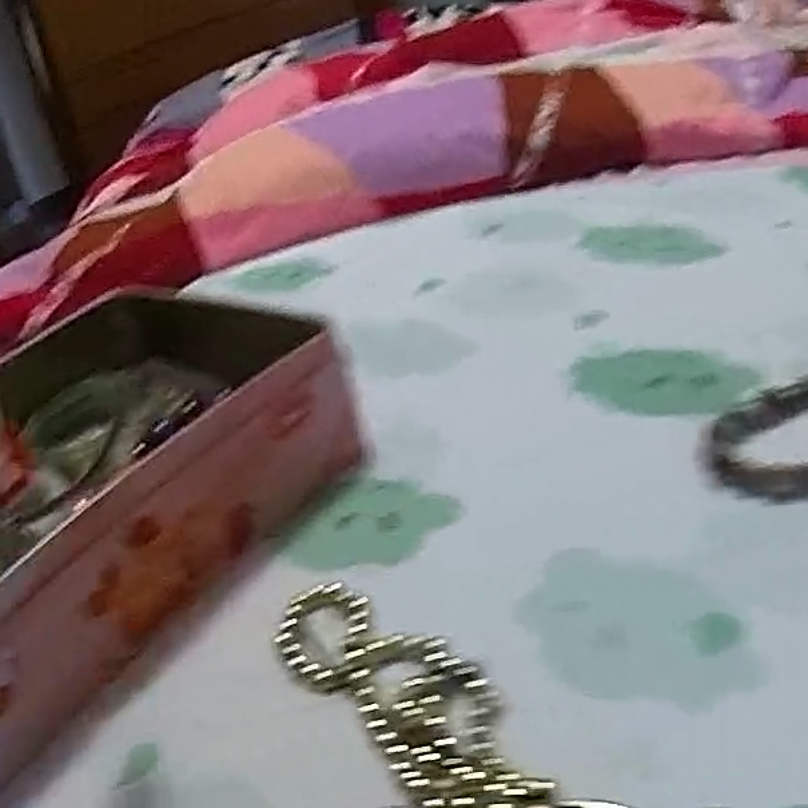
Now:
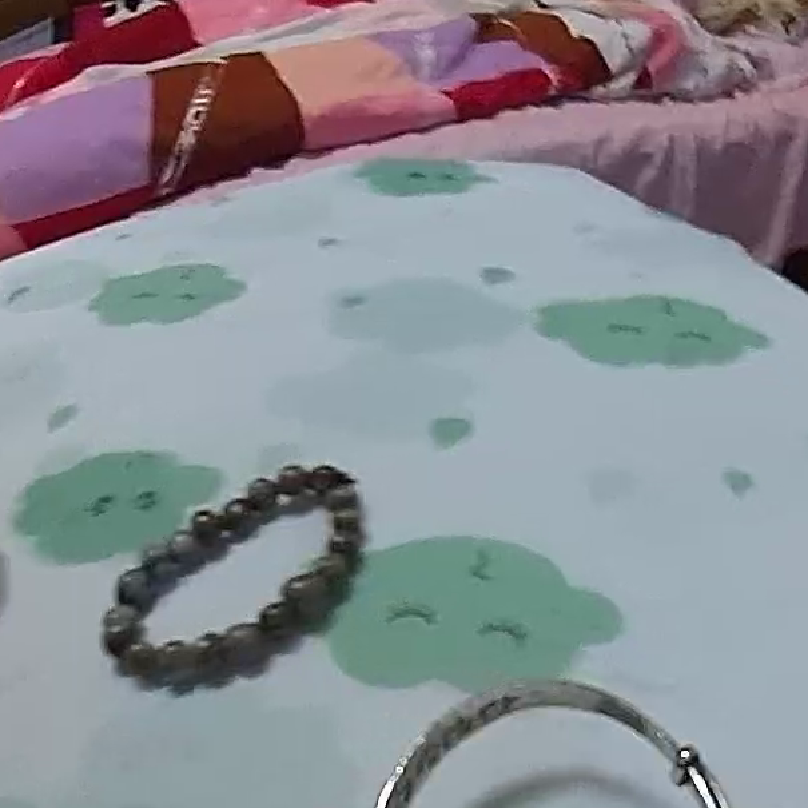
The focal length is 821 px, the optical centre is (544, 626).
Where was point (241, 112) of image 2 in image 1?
[586, 119]
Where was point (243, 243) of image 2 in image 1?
[699, 216]
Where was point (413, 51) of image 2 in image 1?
[737, 78]
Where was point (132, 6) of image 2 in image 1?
[436, 14]
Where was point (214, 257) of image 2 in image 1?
[686, 221]
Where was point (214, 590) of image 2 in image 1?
[782, 443]
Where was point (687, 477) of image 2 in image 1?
out of view
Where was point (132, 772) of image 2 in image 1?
[746, 548]
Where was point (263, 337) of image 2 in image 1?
[757, 285]
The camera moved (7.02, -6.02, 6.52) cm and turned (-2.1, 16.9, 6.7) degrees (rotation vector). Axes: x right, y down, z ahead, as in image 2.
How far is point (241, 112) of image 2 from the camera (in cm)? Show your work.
Same point in image 1: (586, 119)
Lens distortion: too large to triangulate
Depth ~ 74.8 cm
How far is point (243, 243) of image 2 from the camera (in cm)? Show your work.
Same point in image 1: (699, 216)
Lens distortion: too large to triangulate
Depth ~ 29.4 cm
